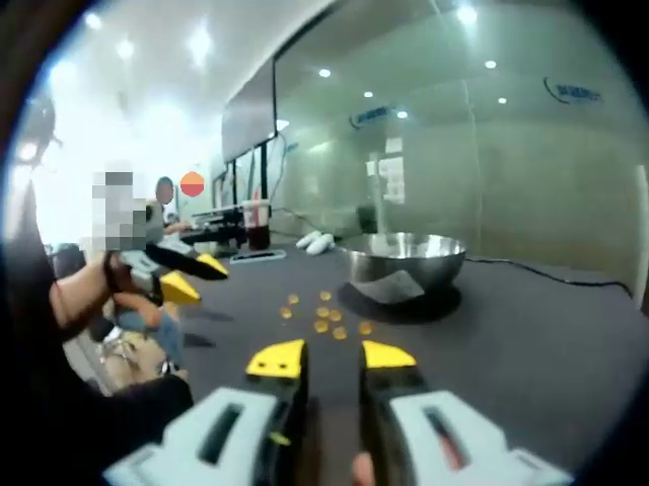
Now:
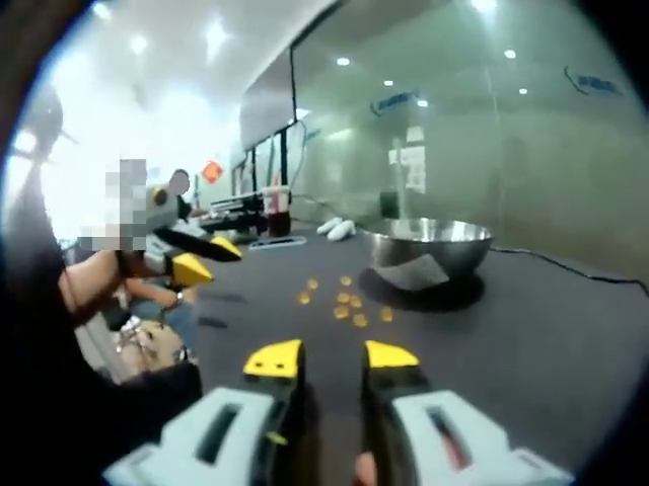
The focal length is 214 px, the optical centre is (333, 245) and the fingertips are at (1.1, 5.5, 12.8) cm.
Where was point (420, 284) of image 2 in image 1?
[396, 298]
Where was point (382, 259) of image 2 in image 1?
[360, 275]
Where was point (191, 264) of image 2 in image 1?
[178, 284]
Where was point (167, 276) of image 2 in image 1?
[154, 294]
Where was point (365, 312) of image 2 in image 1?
[345, 326]
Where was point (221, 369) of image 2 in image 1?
[210, 382]
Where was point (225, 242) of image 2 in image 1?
[211, 260]
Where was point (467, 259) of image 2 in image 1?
[442, 274]
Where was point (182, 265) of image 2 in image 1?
[169, 285]
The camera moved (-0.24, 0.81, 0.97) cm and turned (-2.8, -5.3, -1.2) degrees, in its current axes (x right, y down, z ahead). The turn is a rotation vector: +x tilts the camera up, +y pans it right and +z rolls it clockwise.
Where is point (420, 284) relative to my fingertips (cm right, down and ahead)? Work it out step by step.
In image 1: (396, 298)
Lens distortion: small
Corrected for the turn = (396, 298) rotated by (2.8, 5.3, 1.2) degrees = (416, 290)
Disparity in y = 290 - 284 = 6 px, too small to triangulate
Depth ≈ 23.5 cm
Right of the camera ≈ 10.3 cm
Down from the camera ≈ 4.6 cm
Offset = (right, down, depth) - fingertips = (10.3, 4.6, 23.5) - (1.1, 5.5, 12.8) = (9.2, -0.9, 10.7) cm
Would the fingertips close on that exact spot? no
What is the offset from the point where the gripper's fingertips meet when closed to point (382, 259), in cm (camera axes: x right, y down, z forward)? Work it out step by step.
In image 1: (360, 275)
Lens distortion: small
Corrected for the turn = (360, 275) rotated by (2.8, 5.3, 1.2) degrees = (380, 266)
Disparity in y = 266 - 259 = 7 px, too small to triangulate
Depth ≈ 24.8 cm
Right of the camera ≈ 5.9 cm
Down from the camera ≈ 1.7 cm
Offset = (right, down, depth) - fingertips = (5.9, 1.7, 24.8) - (1.1, 5.5, 12.8) = (4.8, -3.8, 12.0) cm
Would the fingertips close on that exact spot? no
